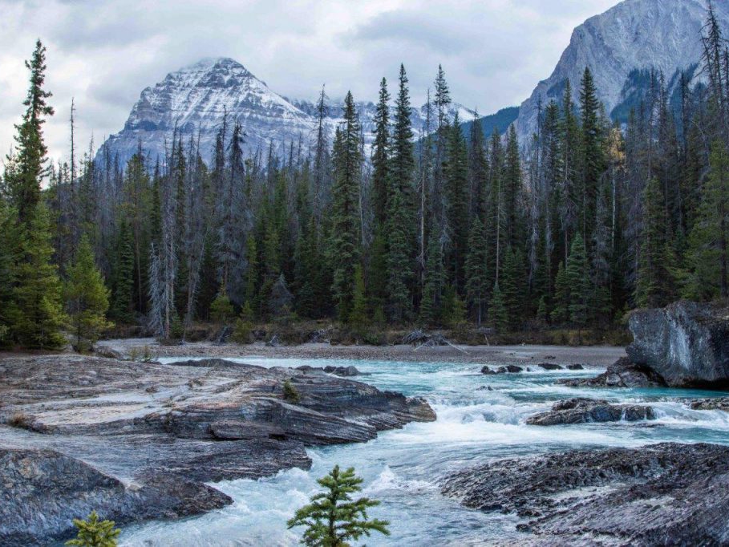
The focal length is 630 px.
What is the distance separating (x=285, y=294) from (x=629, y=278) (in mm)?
28663

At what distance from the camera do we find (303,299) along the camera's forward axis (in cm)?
5585

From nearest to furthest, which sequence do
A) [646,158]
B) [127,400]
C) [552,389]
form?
[127,400] → [552,389] → [646,158]

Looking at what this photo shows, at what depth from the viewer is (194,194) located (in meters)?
78.7

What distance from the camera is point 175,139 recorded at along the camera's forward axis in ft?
244

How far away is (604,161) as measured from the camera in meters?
58.3

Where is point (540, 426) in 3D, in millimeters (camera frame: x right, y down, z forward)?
(5072, 4411, 18069)

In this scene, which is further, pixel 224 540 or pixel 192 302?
pixel 192 302

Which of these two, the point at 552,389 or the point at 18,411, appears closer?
the point at 18,411

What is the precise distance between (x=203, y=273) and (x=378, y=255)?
19544 millimetres

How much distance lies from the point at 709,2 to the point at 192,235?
50.9 m

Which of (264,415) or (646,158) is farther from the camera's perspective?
(646,158)

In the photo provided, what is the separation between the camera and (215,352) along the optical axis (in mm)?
42628

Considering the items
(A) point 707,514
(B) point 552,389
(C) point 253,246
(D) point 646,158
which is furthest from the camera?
(C) point 253,246

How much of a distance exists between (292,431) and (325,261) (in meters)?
41.5

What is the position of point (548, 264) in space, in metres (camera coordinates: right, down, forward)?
(15.23, -0.77, 51.66)

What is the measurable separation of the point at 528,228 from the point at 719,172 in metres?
24.0

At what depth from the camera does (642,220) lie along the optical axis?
1768 inches

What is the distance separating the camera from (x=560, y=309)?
1809 inches

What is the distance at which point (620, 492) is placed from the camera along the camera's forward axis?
397 inches

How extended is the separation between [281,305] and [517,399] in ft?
117

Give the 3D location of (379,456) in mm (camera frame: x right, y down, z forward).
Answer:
(356, 4267, 14652)

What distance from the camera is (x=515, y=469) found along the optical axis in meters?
12.3
